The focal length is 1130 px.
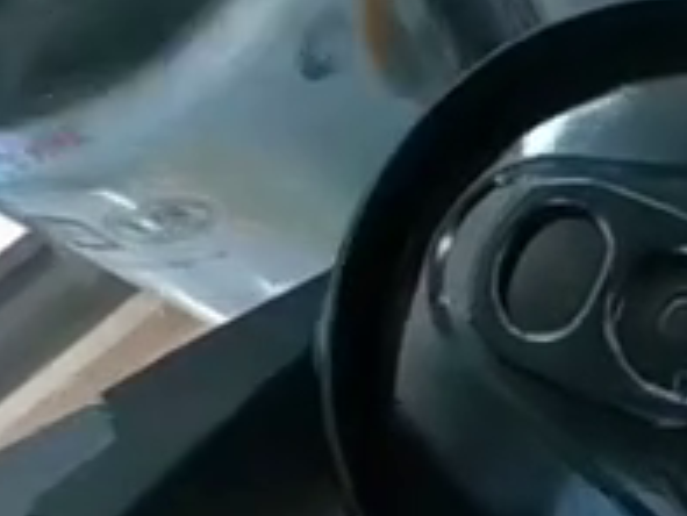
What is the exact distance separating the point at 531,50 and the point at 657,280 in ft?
0.071

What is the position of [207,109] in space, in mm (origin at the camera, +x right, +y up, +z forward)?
(-12, 14, 109)

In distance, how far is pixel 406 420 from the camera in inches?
3.52

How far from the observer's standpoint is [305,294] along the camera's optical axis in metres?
0.101

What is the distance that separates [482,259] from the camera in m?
0.087

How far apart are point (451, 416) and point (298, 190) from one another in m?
0.043

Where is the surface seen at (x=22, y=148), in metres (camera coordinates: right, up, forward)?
(-0.028, 0.010, 0.111)

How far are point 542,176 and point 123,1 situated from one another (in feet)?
0.144

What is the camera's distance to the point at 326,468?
92 mm

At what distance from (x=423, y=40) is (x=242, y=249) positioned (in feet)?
0.111

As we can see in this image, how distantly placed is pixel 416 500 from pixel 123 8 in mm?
52

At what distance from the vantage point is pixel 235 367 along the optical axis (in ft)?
0.279

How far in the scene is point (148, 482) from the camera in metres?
0.070

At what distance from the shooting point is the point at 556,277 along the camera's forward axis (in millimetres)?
85

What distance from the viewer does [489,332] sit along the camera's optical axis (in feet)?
0.278

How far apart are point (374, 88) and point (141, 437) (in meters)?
0.060

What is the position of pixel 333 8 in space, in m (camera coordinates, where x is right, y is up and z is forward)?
(-0.001, 0.025, 0.114)

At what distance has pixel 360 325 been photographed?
9.0cm
